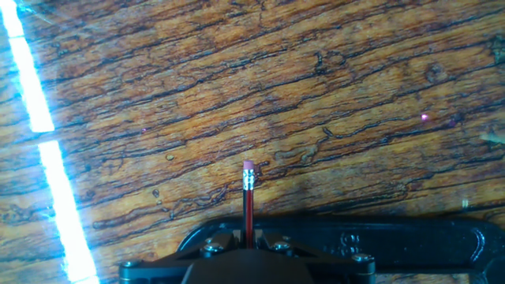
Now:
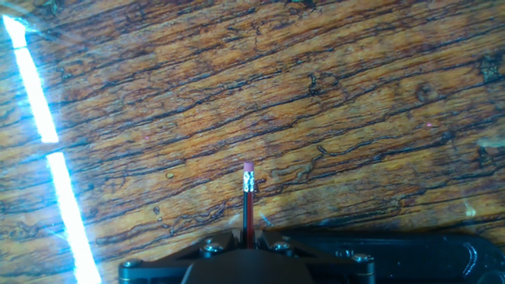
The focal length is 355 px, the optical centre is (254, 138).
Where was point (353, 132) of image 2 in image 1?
[360, 114]
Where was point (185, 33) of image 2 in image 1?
[186, 8]
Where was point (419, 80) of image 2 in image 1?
[428, 60]
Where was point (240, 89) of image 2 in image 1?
[243, 68]
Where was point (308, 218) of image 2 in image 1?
[312, 202]
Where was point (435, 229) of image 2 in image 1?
[443, 214]
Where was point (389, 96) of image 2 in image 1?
[397, 76]
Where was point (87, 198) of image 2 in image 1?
[84, 180]
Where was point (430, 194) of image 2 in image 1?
[437, 178]
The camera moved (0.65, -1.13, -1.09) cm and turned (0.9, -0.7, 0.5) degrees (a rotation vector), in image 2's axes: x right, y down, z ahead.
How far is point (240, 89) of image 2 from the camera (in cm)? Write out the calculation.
Same point in image 1: (243, 68)
Lens distortion: small
Without the rotation = (243, 68) rotated by (-0.9, 0.7, -0.5) degrees = (247, 74)
Disparity in y = 74 - 89 = -15 px
Pixels from centre = 74 - 138 = -64 px
Depth = (focal length * move down - pixels from centre * move ahead) / disparity = (355 * (-1.13) - (-64) * (-1.09)) / (-15) = (-401.15 - 69.76) / (-15) = -470.91 / (-15) = 31.4 cm
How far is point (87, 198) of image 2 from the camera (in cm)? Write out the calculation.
Same point in image 1: (84, 180)
Lens distortion: small
Without the rotation = (84, 180) rotated by (-0.9, 0.7, -0.5) degrees = (89, 187)
Disparity in y = 187 - 198 = -11 px
Pixels from centre = 187 - 138 = 49 px
Depth = (focal length * move down - pixels from centre * move ahead) / disparity = (355 * (-1.13) - 49 * (-1.09)) / (-11) = (-401.15 - (-53.41)) / (-11) = -347.74 / (-11) = 31.6 cm
